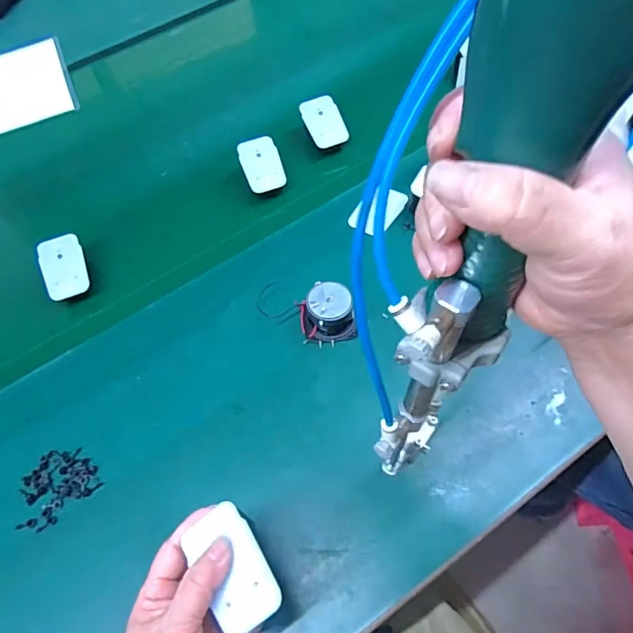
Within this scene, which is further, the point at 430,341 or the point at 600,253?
the point at 430,341

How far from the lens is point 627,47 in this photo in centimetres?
12.9

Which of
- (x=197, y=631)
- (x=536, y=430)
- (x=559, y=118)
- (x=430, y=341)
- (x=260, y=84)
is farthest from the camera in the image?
(x=260, y=84)

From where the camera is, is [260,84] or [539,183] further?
[260,84]

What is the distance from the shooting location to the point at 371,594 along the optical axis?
0.377 metres

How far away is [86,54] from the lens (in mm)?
762

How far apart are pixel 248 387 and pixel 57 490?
18.3 centimetres

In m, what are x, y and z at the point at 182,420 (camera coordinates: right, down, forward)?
(-0.122, 0.094, 0.451)

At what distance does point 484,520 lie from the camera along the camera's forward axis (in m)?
0.402

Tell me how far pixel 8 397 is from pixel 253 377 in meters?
0.231

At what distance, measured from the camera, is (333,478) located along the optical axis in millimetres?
418

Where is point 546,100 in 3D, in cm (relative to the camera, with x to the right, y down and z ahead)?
(6.7, -6.3, 14.5)

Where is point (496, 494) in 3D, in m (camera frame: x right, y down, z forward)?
(0.141, 0.141, 0.410)

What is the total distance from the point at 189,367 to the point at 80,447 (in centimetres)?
11.7

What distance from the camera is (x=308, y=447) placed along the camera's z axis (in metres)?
0.434

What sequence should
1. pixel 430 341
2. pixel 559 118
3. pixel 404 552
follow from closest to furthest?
pixel 559 118 → pixel 430 341 → pixel 404 552

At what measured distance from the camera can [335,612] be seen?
0.373 metres

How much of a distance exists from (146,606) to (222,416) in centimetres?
16.6

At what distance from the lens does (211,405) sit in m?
0.459

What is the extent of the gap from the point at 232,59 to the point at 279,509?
0.630 m

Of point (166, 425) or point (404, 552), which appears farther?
point (166, 425)

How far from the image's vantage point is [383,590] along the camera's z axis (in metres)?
0.379
